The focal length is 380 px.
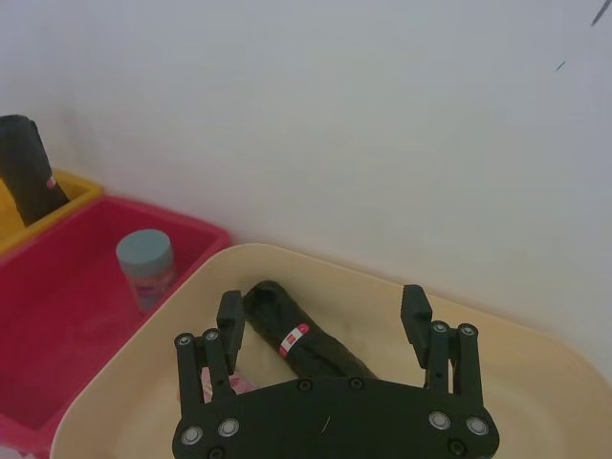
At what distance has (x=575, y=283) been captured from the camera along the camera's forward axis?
0.288 meters

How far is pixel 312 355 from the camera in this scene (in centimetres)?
32.6

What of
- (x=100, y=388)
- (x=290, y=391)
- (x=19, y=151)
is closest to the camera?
(x=290, y=391)

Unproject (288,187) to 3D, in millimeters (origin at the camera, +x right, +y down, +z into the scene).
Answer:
(-19, -39, 358)

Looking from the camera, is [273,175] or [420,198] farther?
[273,175]

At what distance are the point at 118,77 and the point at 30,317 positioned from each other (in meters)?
0.257

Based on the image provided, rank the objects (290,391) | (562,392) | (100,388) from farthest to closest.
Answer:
(562,392)
(100,388)
(290,391)

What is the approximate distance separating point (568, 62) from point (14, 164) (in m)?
0.476

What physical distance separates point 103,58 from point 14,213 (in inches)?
11.03

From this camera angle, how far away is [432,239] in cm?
32.3

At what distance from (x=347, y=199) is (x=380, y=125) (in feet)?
0.248

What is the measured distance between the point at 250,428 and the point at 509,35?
24.5 centimetres

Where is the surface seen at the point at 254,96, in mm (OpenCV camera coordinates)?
(-45, -113, 317)

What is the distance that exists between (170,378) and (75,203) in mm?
238

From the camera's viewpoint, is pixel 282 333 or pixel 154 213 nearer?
pixel 282 333

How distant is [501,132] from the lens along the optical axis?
0.251 meters

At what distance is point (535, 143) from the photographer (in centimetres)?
24.5

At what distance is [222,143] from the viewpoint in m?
0.362

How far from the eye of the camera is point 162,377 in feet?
1.061

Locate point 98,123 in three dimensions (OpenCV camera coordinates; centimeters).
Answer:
(-23.0, -11.5, 40.8)

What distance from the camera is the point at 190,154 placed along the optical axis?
1.257 ft

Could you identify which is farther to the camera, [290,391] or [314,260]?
[314,260]

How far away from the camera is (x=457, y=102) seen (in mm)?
252
